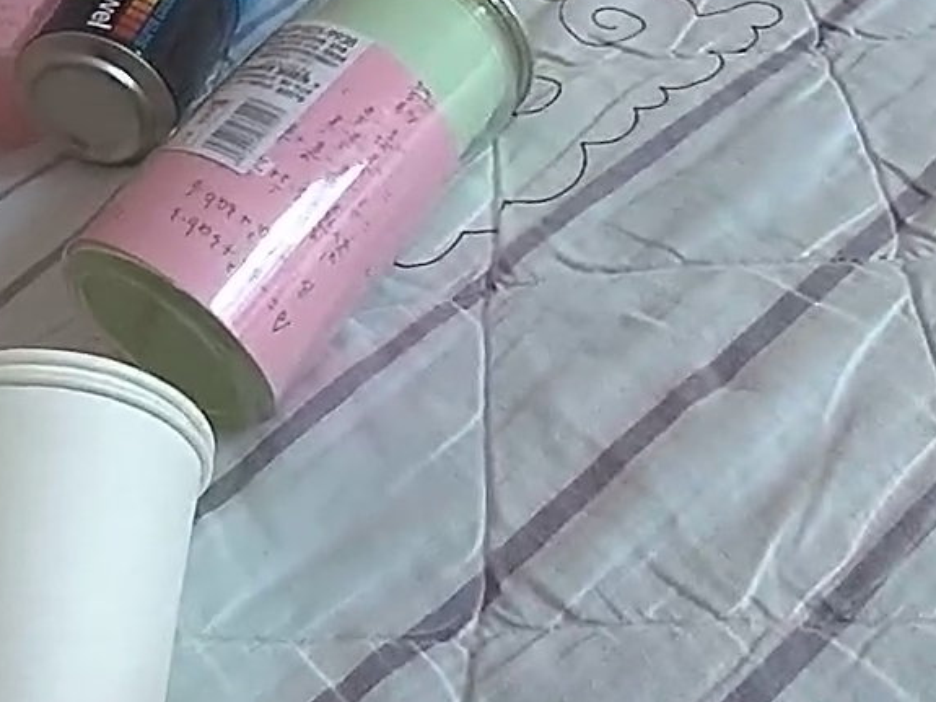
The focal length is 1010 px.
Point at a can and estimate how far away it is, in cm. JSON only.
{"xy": [292, 189], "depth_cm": 22.3}
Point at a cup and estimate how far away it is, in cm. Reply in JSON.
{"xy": [57, 469], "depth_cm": 19.5}
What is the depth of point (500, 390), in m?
0.239
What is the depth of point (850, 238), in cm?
23.2
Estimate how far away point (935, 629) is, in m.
0.176
